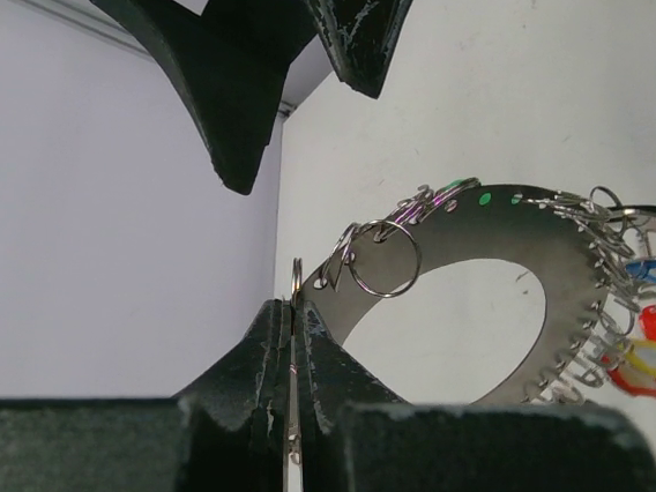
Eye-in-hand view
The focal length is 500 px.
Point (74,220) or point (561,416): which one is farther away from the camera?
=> Point (74,220)
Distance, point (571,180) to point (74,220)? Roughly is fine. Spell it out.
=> Six hundred thirty-seven millimetres
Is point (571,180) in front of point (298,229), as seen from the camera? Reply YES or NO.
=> YES
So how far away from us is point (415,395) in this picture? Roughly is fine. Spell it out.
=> Five hundred fourteen millimetres
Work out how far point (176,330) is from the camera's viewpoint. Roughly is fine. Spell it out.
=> Seven hundred forty-two millimetres
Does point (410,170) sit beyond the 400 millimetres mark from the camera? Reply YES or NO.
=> YES
